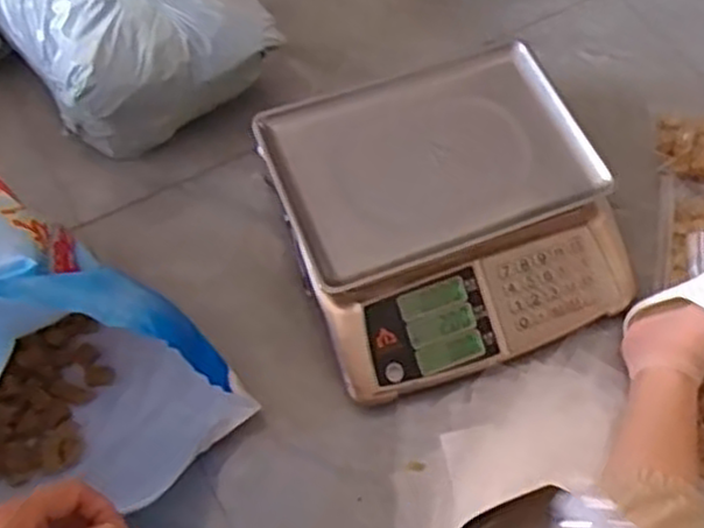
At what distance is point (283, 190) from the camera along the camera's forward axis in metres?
0.852

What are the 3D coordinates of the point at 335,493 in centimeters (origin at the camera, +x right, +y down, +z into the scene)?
(-1.4, 23.0, 81.1)

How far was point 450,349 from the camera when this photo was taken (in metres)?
0.832

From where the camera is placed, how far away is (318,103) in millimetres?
890

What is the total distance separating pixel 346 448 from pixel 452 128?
34.6cm

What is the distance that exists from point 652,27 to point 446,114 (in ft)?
1.371

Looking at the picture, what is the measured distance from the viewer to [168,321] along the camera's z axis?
754 millimetres

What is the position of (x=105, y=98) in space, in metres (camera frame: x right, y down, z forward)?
(-0.256, -0.174, 0.894)

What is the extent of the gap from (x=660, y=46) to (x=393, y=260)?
1.745 ft

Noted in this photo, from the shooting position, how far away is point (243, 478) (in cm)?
82.9

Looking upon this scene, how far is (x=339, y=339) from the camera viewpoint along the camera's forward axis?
82.2 cm

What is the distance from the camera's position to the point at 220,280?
902 mm

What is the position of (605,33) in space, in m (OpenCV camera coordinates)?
(0.342, -0.309, 1.076)

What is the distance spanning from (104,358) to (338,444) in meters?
0.263

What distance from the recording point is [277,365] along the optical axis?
86.1 cm

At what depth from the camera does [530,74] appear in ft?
2.892

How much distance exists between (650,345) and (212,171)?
539 mm
